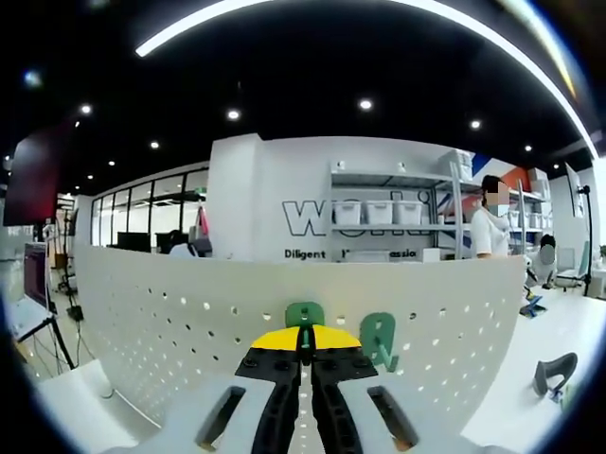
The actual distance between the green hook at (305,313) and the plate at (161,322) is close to 0.15 m.
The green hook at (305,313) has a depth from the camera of 0.12 m.
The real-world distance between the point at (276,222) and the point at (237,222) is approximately 0.52 m.
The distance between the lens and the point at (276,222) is 2.62 m.
